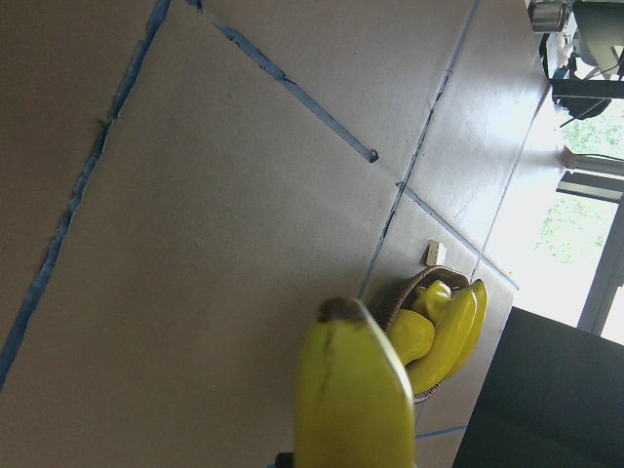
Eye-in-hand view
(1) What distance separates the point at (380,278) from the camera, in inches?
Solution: 25.2 in
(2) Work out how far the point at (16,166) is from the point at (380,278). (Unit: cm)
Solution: 47.3 cm
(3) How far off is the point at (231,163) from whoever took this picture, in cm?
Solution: 38.6 cm
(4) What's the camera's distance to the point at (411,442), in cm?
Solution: 13.5 cm
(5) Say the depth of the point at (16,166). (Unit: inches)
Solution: 10.5 in
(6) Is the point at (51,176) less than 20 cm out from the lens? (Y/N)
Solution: N
